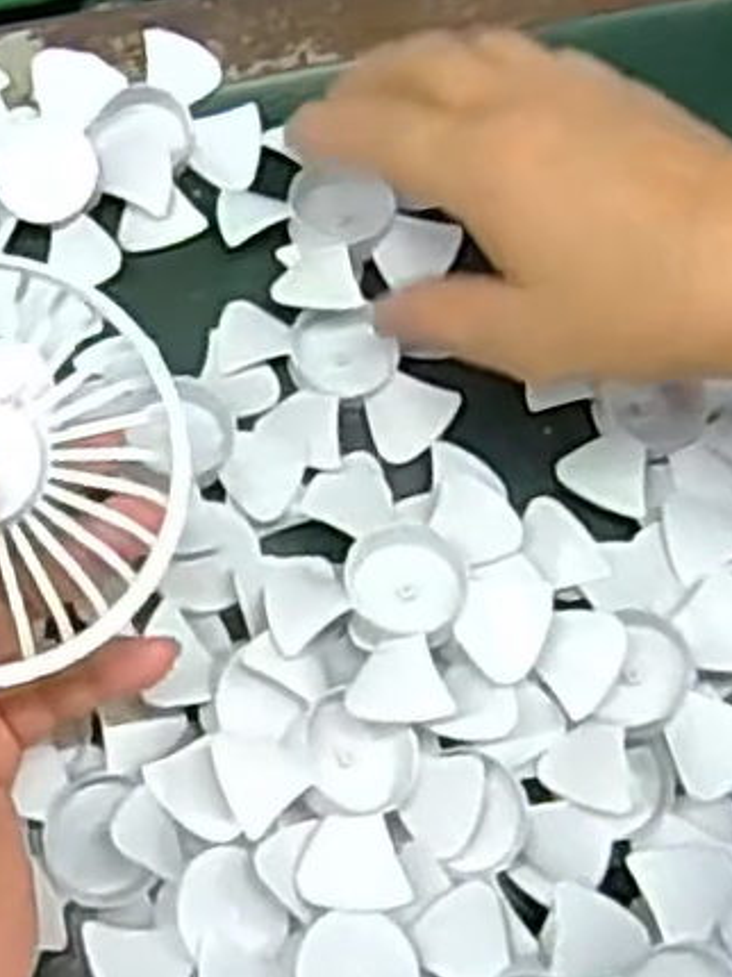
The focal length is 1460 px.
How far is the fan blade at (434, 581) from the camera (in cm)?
39.8
